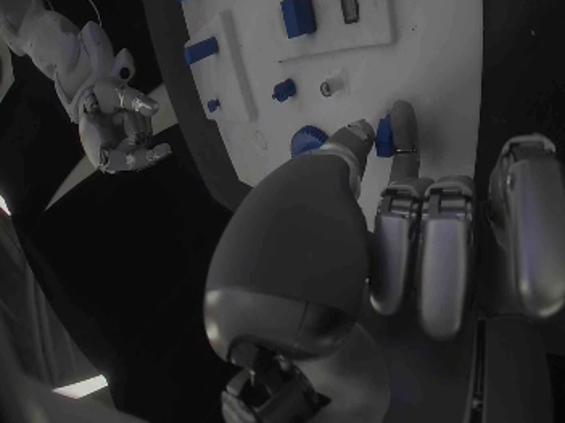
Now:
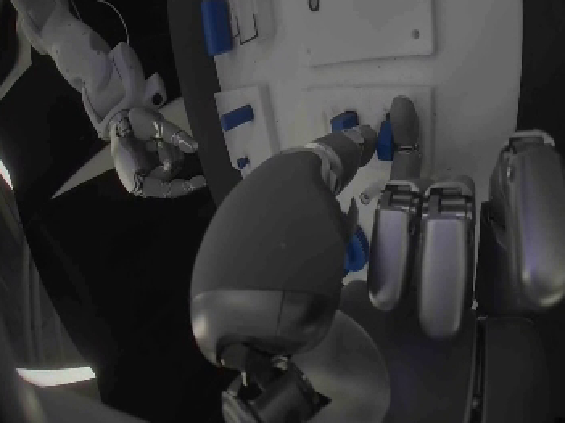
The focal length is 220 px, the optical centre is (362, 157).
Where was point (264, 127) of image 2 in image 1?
[229, 58]
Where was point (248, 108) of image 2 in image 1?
[213, 41]
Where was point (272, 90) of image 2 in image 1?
[234, 14]
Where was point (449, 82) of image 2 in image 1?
out of view
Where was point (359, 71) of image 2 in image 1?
out of view
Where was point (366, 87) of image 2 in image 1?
out of view
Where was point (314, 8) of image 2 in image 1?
out of view
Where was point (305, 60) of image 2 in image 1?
out of view
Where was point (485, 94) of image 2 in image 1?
out of view
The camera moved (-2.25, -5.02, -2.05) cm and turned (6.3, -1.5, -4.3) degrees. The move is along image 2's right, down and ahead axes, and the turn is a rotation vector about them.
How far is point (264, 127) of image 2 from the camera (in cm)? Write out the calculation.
Match in image 1: (229, 58)
Lens distortion: too large to triangulate
Depth by eye ~ 24.0 cm
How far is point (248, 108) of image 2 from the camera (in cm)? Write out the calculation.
Match in image 1: (213, 41)
Lens distortion: too large to triangulate
Depth by eye ~ 24.1 cm
